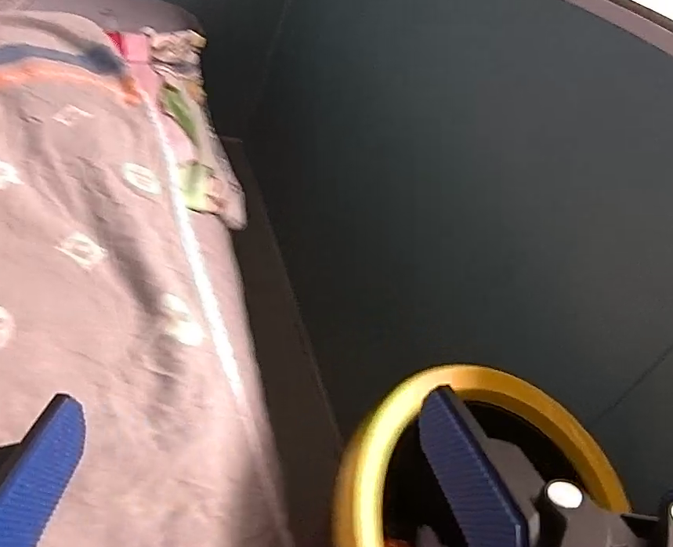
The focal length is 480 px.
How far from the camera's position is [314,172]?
1.163 meters

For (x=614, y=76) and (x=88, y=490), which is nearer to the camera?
(x=88, y=490)

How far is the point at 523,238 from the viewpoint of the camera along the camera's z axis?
0.590 metres

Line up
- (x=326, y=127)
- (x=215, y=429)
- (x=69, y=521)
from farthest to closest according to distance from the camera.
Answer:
(x=326, y=127), (x=215, y=429), (x=69, y=521)

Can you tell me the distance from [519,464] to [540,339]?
1.683 feet

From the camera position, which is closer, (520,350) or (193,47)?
(520,350)

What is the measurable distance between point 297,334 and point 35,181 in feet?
2.519

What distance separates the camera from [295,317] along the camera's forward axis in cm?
114.2

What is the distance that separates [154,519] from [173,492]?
0.074 ft

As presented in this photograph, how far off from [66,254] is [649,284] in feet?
1.850

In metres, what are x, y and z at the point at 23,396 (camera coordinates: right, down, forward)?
(-0.206, 0.085, 0.265)

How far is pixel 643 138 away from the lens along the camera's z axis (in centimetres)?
43.0

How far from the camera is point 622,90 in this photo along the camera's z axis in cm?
45.0

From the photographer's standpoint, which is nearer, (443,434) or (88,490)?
(443,434)

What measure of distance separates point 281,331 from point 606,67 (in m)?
0.854

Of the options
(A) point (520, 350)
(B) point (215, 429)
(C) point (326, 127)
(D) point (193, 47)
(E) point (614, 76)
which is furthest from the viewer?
(C) point (326, 127)

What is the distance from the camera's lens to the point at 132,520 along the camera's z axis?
0.785 ft

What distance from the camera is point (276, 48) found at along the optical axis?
4.877 feet

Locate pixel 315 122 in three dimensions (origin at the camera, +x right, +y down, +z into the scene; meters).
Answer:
(-0.046, -0.382, 1.182)

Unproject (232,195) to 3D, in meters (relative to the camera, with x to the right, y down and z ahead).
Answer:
(-0.125, -0.095, 0.567)

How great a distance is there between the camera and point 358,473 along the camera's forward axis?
252 millimetres

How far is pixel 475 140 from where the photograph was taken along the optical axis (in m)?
0.678

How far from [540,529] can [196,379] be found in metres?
0.290
